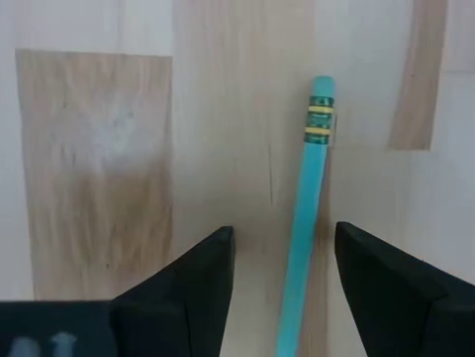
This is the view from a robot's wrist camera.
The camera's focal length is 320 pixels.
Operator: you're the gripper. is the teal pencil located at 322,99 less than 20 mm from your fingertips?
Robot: no
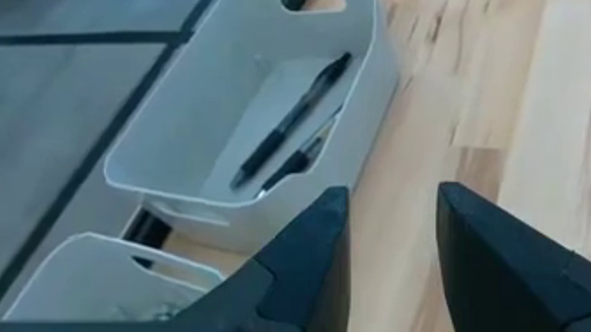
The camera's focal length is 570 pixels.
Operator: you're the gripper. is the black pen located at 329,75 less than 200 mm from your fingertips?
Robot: no
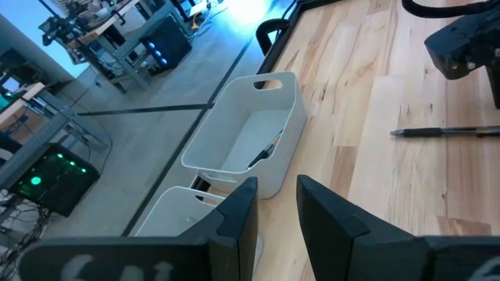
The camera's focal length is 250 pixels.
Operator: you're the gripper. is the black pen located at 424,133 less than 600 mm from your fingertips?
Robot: yes
